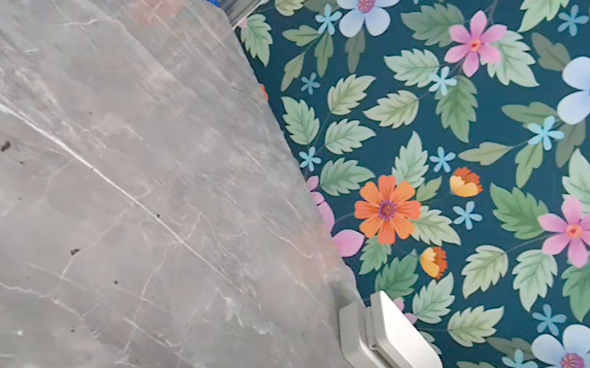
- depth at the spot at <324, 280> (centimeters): 58.3
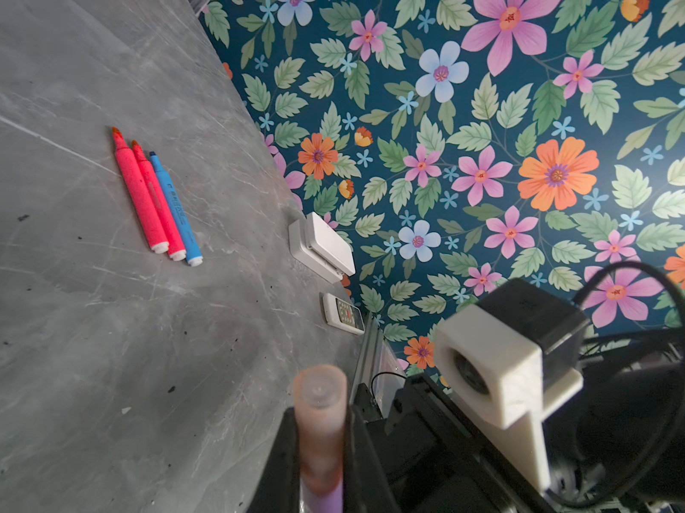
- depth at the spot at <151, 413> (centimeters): 20.7
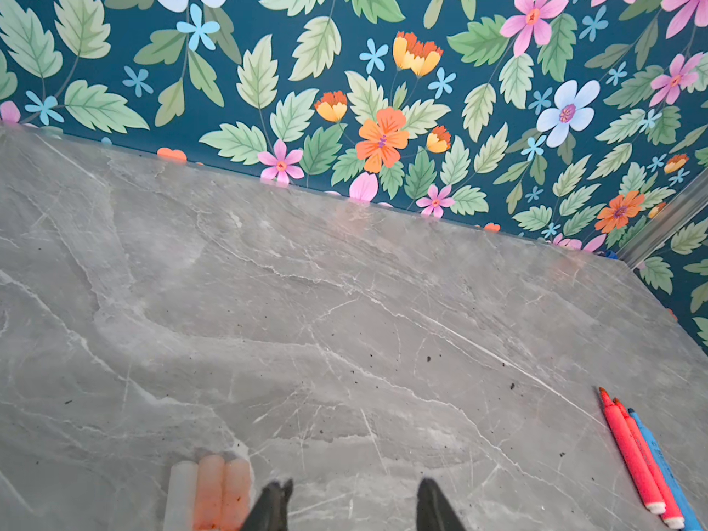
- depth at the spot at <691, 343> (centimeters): 59.7
